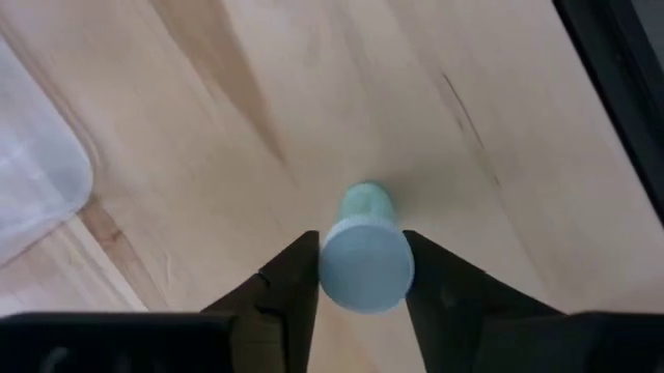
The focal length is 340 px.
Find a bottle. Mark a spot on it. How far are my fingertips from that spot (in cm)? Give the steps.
Where the fingertips would meet: pixel (365, 248), depth ≈ 11.0 cm
Bottle: pixel (365, 271), depth ≈ 8.8 cm
Ahead = object depth − fingertip depth = 8.8 − 11.0 = -2.2 cm
Right of the fingertips ≈ -0.2 cm
Down from the fingertips ≈ 0.3 cm
Straight-line distance = √(ahead² + right² + down²) = √((-2.2)² + (-0.2)² + 0.3²) = 2.2 cm
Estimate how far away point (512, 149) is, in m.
0.156
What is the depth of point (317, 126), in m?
0.159
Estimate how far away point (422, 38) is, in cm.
14.7
